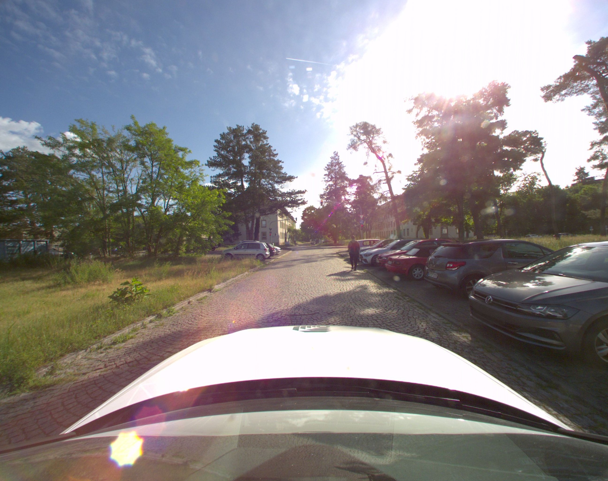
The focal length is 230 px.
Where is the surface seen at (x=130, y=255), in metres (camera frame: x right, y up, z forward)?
(-13.45, -1.25, 17.22)

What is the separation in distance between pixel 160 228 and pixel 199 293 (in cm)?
1353

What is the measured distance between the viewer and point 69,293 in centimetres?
715

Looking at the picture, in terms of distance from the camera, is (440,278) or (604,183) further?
(604,183)

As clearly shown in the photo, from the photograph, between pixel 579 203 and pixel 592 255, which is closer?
pixel 592 255

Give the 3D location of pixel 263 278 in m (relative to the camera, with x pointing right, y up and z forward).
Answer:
(-1.89, -1.61, 9.56)

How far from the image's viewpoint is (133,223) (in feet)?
58.6

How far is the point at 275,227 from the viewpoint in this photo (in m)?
66.8

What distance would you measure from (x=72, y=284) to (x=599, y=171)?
69180 mm

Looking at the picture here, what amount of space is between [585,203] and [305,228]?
97.2 meters

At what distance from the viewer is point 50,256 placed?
44.4 ft

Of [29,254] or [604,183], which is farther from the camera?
[604,183]

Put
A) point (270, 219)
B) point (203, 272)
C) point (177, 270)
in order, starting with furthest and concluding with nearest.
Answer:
1. point (270, 219)
2. point (177, 270)
3. point (203, 272)

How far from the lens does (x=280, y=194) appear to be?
3960 cm

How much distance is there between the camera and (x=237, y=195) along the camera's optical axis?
125 ft

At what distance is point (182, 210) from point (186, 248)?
270 cm

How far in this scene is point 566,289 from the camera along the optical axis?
2873 mm

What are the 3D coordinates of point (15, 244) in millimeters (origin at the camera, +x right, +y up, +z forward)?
(-18043, -348, 14000)

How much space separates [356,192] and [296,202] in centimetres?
2482

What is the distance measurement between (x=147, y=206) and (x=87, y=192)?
13.3ft

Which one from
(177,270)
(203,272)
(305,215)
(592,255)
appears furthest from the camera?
(305,215)

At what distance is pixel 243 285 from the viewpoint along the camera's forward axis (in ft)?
26.7

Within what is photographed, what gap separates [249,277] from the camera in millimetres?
9945
